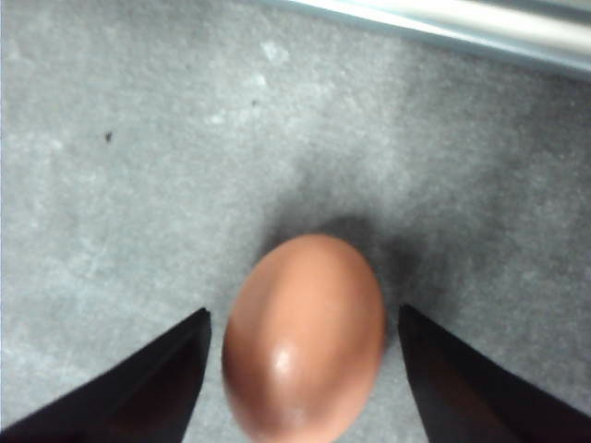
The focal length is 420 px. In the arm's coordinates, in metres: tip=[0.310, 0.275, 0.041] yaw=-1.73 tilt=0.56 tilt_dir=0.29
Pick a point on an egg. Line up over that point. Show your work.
Egg: at (302, 351)
Spot straight below the gripper: (306, 320)
Gap right in the image ≈ 0.005 m
Gap up in the image ≈ -0.004 m
Image right, in the arm's axes = (cos(yaw), sin(yaw)) = (cos(-1.73), sin(-1.73)) = (-0.159, -0.987)
Image up, in the arm's axes = (-sin(yaw), cos(yaw)) = (0.987, -0.159)
Move = gap right × image right + gap up × image up = 0.005 × (-0.159, -0.987) + (-0.004) × (0.987, -0.159) = (-0.005, -0.004) m
Target = tip + move = (0.310, 0.275) + (-0.005, -0.004) = (0.305, 0.271) m
Distance to move = √((-0.005)² + (-0.004)²) = 0.006 m
Lined up to begin with (within 0.02 m)? 0.006 < 0.02, so yes
